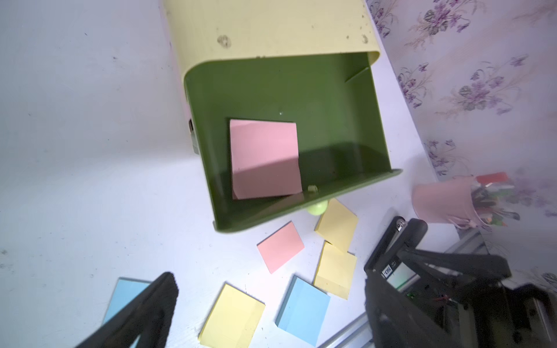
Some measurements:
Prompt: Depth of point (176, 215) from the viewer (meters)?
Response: About 0.307 m

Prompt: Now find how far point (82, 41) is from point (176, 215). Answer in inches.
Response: About 11.8 in

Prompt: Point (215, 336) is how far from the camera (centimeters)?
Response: About 29.0 cm

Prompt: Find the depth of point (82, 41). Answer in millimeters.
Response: About 310 mm

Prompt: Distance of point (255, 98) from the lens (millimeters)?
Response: About 212 mm

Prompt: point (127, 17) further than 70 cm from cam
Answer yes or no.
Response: No

